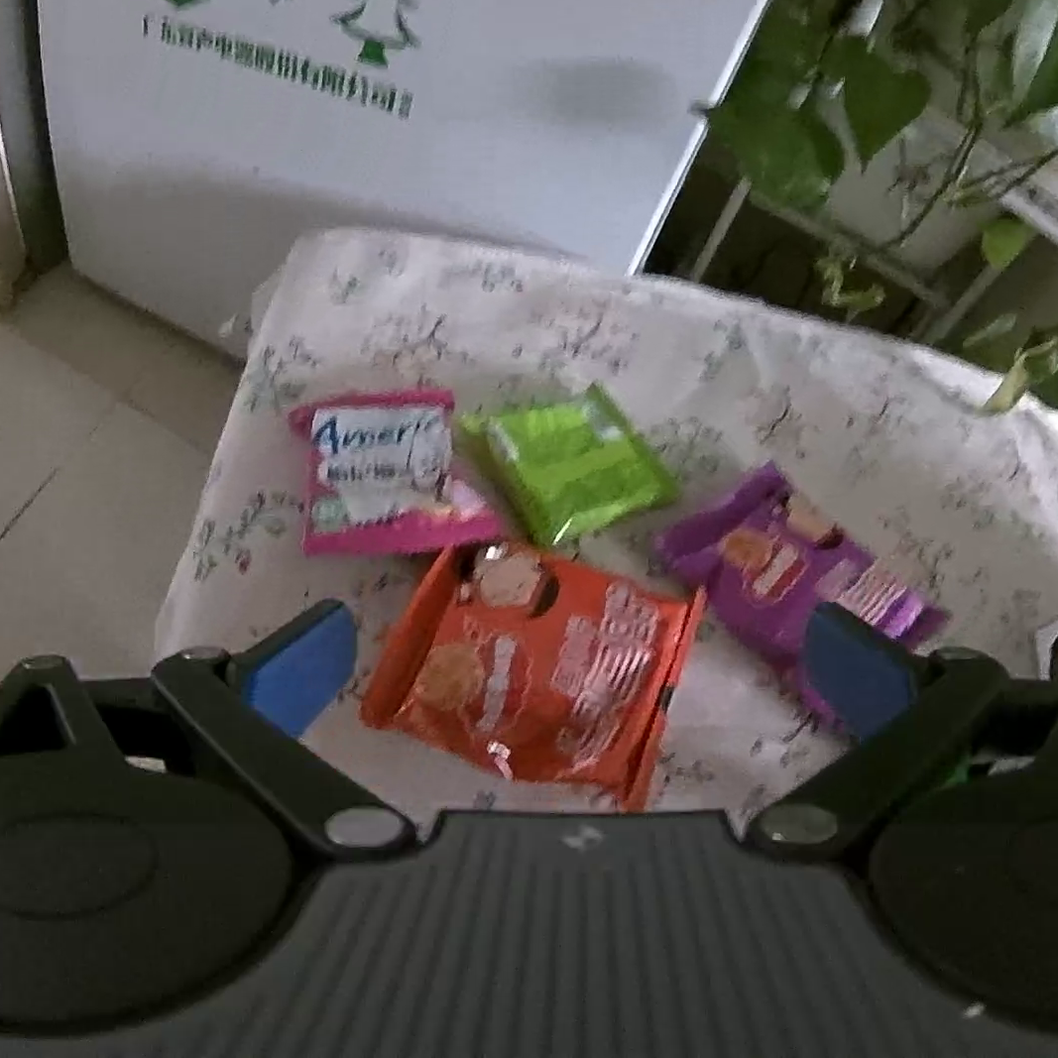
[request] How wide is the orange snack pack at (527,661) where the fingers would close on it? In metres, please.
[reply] 0.093 metres
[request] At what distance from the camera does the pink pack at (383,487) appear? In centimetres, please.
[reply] 26.1 centimetres
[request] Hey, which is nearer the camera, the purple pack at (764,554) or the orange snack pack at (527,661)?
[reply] the orange snack pack
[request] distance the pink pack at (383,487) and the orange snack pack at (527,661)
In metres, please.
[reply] 0.083 metres
